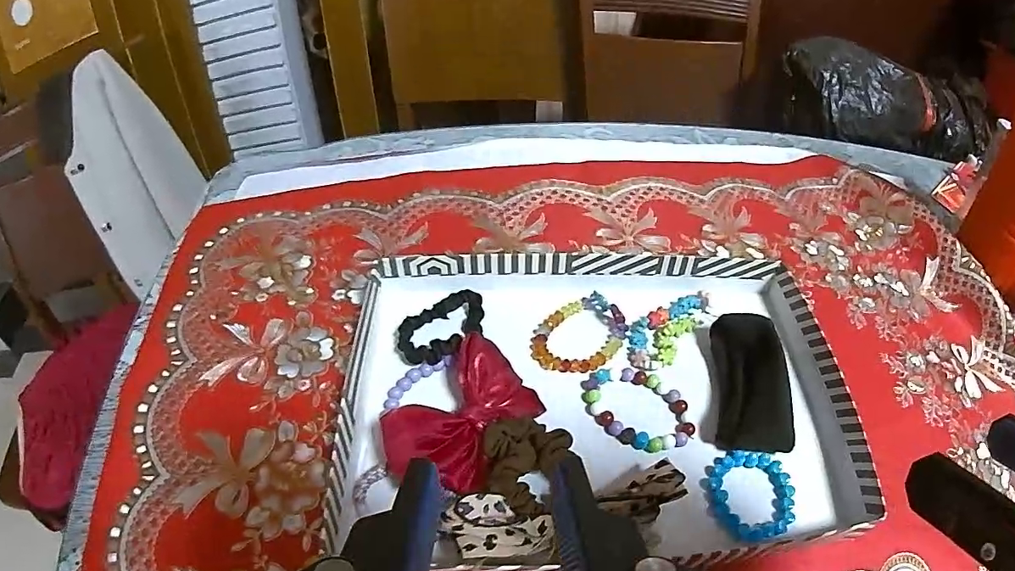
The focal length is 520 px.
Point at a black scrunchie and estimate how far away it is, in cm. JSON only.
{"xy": [437, 349], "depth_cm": 35.3}
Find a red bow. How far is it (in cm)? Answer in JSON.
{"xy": [489, 387], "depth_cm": 32.9}
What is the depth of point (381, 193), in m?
0.506
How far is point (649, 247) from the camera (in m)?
0.445
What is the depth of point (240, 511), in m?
0.290
